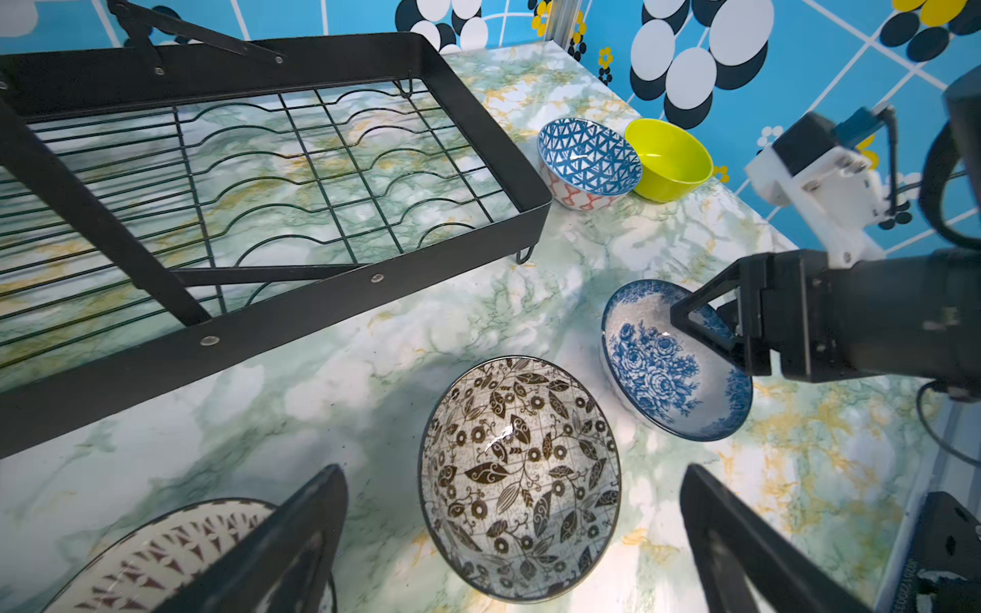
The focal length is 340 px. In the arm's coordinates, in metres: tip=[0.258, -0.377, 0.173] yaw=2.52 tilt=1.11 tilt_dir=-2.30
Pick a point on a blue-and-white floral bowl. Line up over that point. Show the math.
Blue-and-white floral bowl: pixel (676, 381)
Where the gripper would land: (460, 523)
Offset right in the image ≈ 0.173 m
Offset up in the image ≈ 0.095 m
Image right, in the arm's axes = (cos(yaw), sin(yaw)) = (cos(2.52), sin(2.52)) = (-0.813, 0.582)
Image up, in the arm's axes = (-sin(yaw), cos(yaw)) = (-0.582, -0.813)
Move = offset right · image right + offset up · image up = 0.173 · (-0.813, 0.582) + 0.095 · (-0.582, -0.813) = (-0.196, 0.023) m
New position = tip + move = (0.258, -0.377) + (-0.196, 0.023) = (0.062, -0.354) m
Length of the move = √((-0.196)² + 0.023²) = 0.197 m
Lined up to begin with (within 0.02 m)? 0.197 ≥ 0.02, so no
